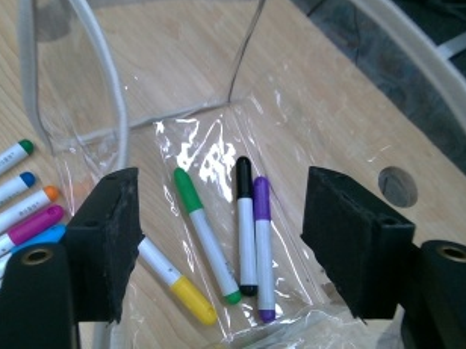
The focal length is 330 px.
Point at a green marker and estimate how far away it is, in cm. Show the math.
Position in the image: (223, 269)
Endpoints: (178, 168), (236, 302)
Size in the image = sqrt((236 - 178)^2 + (302 - 168)^2) = 146 px
Real size: about 13.3 cm
Distance from the camera = focal length * real size / size in the image = 330 * 13.3 / 146 = 30.1 cm
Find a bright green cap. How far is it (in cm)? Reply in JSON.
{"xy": [186, 191], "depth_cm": 31.3}
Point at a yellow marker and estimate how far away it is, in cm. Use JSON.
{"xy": [185, 290], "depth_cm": 27.9}
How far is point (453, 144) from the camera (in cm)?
122.4
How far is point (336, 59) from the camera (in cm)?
43.0
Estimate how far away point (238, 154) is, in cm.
35.4
